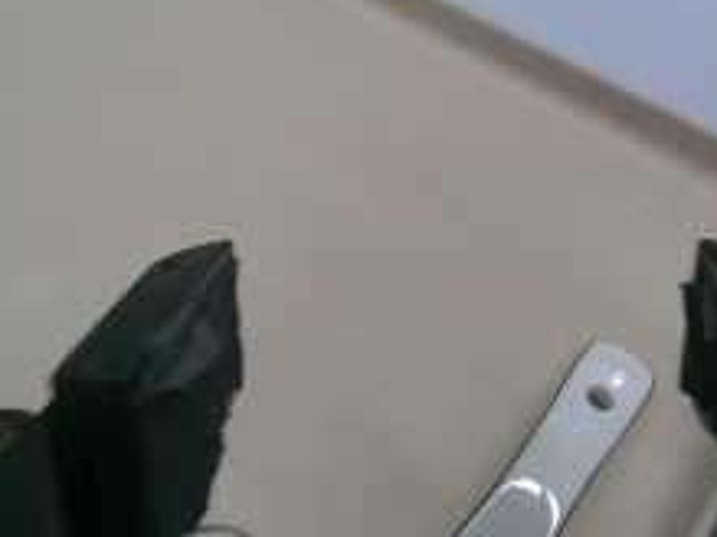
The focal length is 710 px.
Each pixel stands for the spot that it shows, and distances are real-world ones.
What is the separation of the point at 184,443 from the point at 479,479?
0.095 m

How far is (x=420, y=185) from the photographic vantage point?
0.202 m

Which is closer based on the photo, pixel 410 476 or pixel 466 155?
pixel 410 476

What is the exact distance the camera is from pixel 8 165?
0.212m

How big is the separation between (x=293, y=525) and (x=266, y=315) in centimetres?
5.2

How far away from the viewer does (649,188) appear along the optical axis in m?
0.198

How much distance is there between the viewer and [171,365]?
0.077 m

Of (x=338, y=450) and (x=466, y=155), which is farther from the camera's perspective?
(x=466, y=155)

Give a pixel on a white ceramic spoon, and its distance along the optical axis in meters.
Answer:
(522,522), 0.145 meters

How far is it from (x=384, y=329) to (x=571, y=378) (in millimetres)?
46

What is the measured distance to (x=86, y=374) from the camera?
0.070 meters

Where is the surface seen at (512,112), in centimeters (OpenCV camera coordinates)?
(4.8, -4.8, 21.6)

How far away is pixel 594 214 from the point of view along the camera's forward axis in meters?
0.193

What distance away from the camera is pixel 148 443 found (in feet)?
0.229

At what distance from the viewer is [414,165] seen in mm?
206

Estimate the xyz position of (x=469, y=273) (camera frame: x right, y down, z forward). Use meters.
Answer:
(0.029, 0.001, 0.185)

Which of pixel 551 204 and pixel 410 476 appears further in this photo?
pixel 551 204

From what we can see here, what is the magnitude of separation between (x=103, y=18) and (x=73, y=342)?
0.126 meters
